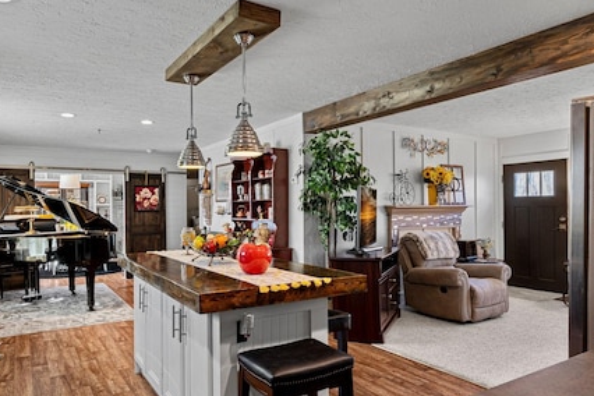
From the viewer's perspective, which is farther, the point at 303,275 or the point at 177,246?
the point at 177,246

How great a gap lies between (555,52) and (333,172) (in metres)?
2.15

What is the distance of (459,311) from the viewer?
4.69 meters

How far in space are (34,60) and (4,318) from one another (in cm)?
325

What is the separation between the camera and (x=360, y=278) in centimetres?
217

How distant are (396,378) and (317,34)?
2598 millimetres

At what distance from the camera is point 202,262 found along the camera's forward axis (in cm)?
274

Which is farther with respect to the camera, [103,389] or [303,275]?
[103,389]

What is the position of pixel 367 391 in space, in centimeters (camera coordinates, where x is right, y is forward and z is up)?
(49, 300, -139)

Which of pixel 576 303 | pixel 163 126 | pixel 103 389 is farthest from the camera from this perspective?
pixel 163 126

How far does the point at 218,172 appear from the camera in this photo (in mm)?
7020

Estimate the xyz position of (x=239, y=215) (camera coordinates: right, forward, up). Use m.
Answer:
(-0.86, 5.91, -0.26)

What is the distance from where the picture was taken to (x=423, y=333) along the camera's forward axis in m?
4.39

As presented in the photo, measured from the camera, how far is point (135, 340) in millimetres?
3131

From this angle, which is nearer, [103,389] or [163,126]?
[103,389]

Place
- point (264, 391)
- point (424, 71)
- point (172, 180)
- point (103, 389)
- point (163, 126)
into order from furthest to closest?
point (172, 180) > point (163, 126) > point (424, 71) > point (103, 389) > point (264, 391)

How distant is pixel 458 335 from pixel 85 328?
155 inches

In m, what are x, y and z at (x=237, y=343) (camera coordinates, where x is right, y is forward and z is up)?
(-0.29, 1.91, -0.69)

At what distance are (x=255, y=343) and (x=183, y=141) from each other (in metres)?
5.42

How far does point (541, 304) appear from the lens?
230 inches

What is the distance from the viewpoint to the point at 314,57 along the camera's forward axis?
10.5 ft

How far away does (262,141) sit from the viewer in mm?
5790

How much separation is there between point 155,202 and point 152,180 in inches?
18.4
